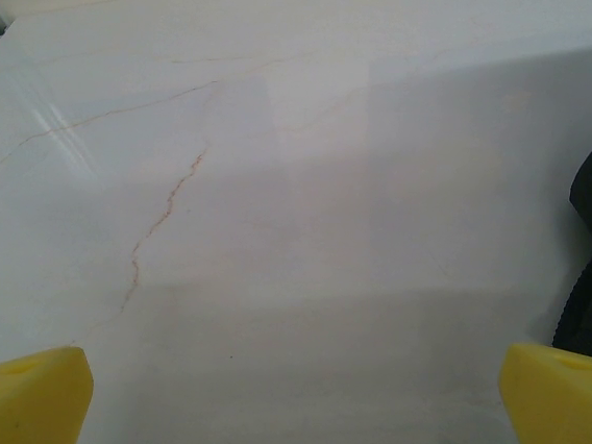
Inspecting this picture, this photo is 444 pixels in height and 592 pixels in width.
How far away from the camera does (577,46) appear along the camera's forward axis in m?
0.251

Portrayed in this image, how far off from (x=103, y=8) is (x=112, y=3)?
11 mm

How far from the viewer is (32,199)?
235 mm

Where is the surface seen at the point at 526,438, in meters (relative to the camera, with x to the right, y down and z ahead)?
(0.048, 0.045, 0.087)

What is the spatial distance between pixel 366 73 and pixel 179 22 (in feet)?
0.617

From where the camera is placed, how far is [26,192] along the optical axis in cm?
24.0

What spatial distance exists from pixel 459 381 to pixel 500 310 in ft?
0.110

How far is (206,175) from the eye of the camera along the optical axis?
0.226 m

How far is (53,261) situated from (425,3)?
309mm

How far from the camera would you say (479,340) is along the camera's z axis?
0.502 ft

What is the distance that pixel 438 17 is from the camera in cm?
29.4

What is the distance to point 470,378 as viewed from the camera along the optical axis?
0.146 metres

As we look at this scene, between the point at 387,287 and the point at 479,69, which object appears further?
the point at 479,69

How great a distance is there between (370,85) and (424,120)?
0.046 meters

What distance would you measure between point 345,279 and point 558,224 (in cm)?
9.5

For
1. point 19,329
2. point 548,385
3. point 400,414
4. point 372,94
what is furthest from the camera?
point 372,94

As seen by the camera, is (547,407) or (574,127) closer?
(547,407)

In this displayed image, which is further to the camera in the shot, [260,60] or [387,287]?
[260,60]

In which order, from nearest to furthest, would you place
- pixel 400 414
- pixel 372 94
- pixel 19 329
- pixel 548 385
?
1. pixel 548 385
2. pixel 400 414
3. pixel 19 329
4. pixel 372 94

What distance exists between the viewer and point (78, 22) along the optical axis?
15.09 inches

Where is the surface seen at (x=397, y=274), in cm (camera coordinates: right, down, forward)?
(4.3, 2.2, 17.4)

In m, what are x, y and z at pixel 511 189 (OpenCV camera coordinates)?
(0.101, -0.015, 0.192)

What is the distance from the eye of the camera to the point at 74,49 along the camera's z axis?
0.348 meters
